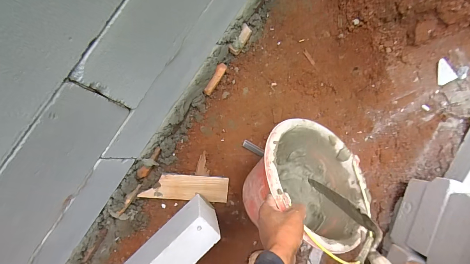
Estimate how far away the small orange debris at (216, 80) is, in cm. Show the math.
Opposite edges: (224, 63), (206, 95)
Physical size ≈ 10.9 cm
Apparent size = √((224 − 206)² + (95 − 63)²) = 37 px
Focal length ≈ 260 px
Depth = focal length × physical size ÷ apparent size = 260 × 10.9 ÷ 37 = 76.6 cm
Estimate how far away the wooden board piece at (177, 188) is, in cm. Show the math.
Opposite edges: (137, 194), (227, 200)
Physical size ≈ 26.9 cm
Apparent size = √((227 − 137)² + (200 − 194)²) = 90 px
Depth = focal length × physical size ÷ apparent size = 260 × 26.9 ÷ 90 = 77.7 cm
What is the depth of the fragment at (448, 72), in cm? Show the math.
Opposite edges: (443, 57), (443, 85)
Physical size ≈ 7.6 cm
Apparent size = 85 − 57 = 28 px
Depth = focal length × physical size ÷ apparent size = 260 × 7.6 ÷ 28 = 70.6 cm
